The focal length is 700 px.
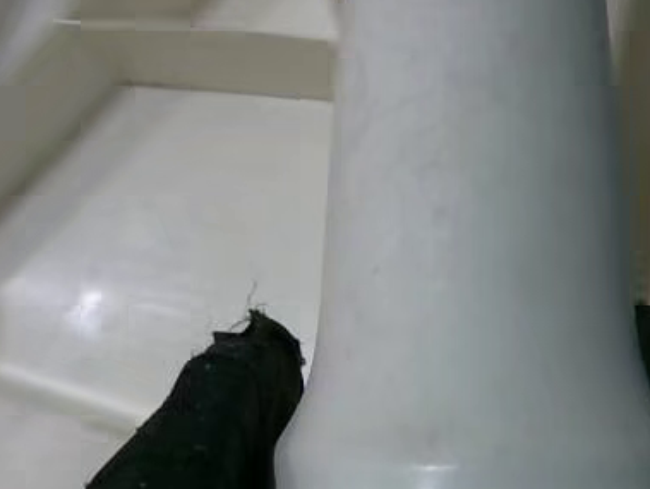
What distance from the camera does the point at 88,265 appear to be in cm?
22.8

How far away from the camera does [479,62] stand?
75 millimetres

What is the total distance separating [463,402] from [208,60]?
17.7cm

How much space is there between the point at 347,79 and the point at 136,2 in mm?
166

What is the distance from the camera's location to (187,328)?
203 mm

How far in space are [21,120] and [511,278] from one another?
0.696 ft

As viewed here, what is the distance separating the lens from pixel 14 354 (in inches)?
9.17

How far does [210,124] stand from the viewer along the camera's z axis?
0.731 feet

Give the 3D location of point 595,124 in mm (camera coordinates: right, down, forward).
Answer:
(30, -14, 75)

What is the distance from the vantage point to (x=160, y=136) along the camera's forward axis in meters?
0.230

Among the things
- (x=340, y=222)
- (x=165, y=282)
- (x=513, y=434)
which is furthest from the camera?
(x=165, y=282)

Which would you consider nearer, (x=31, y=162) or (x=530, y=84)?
(x=530, y=84)

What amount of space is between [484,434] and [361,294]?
21mm

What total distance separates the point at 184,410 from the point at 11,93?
0.195 m

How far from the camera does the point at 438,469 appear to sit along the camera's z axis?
6.0 cm

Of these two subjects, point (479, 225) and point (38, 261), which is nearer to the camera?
point (479, 225)

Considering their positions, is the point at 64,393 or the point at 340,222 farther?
the point at 64,393

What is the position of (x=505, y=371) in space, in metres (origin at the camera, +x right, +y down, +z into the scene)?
(0.017, 0.012, 0.063)

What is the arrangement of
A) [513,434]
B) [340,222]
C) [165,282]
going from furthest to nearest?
[165,282]
[340,222]
[513,434]

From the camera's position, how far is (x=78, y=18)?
0.233 metres

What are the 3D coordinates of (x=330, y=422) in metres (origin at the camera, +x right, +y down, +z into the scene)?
(0.001, 0.018, 0.069)

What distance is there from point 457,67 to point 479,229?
0.019 meters

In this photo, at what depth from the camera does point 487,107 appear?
73mm
